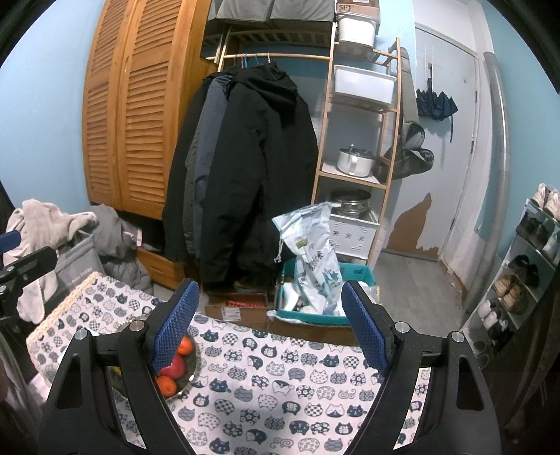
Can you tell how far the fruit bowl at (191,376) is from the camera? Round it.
~33 centimeters.

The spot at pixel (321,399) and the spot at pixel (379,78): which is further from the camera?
The spot at pixel (379,78).

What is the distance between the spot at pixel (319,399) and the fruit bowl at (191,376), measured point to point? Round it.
~28 centimeters.

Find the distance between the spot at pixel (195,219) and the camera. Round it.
~69 centimeters.

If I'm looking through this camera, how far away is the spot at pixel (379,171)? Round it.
~85 centimeters.

